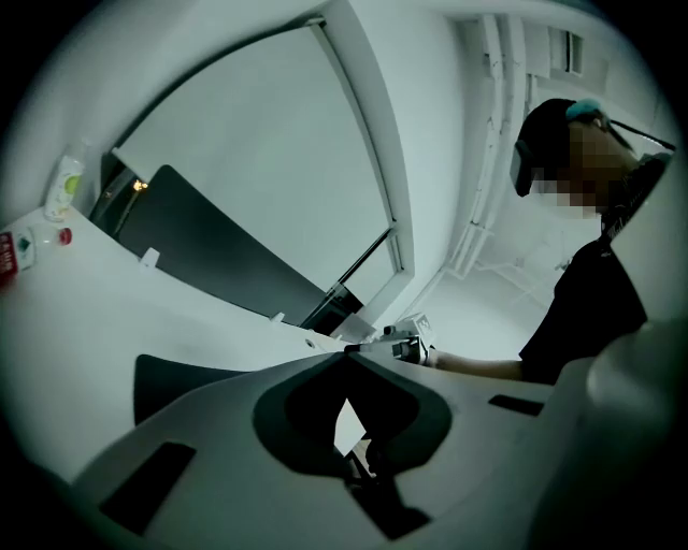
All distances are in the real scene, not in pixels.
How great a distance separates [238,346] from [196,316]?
13.8 centimetres

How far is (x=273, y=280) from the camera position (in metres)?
0.568

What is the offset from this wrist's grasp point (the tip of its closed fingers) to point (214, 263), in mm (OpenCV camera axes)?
(-382, -90, 291)

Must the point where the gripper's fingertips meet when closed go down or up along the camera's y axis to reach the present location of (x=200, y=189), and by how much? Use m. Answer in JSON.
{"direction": "up", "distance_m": 0.327}

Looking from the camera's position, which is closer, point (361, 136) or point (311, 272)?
point (361, 136)

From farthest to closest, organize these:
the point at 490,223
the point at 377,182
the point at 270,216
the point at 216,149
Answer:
the point at 490,223, the point at 377,182, the point at 270,216, the point at 216,149

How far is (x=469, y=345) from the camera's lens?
1846 millimetres

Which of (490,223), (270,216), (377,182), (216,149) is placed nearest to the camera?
(216,149)

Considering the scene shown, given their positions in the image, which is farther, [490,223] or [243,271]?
[490,223]

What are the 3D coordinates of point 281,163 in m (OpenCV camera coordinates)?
(-0.223, -0.406, 0.497)

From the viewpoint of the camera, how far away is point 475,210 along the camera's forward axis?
4.322 ft

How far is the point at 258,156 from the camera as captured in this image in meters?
0.437

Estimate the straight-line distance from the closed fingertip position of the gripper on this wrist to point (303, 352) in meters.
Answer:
0.624

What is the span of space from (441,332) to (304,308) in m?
2.134

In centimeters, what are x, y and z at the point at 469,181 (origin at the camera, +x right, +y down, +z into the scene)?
(113.3, -85.7, 112.1)

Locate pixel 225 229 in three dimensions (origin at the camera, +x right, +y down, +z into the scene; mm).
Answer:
(-323, -129, 380)

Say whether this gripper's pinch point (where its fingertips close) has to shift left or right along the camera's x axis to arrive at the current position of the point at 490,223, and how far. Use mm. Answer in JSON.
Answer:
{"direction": "right", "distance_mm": 1538}

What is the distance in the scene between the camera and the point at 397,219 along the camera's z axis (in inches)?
41.32

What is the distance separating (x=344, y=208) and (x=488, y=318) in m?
2.540

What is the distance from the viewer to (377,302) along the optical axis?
1.621 m

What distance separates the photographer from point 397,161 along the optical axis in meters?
0.679

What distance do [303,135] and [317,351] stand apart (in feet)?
3.054

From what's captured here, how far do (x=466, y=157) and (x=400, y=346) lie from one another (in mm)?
1596

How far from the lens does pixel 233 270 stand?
450mm

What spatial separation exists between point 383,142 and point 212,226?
78.3 cm

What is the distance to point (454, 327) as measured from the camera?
2.006 metres

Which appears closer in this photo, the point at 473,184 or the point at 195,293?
the point at 195,293
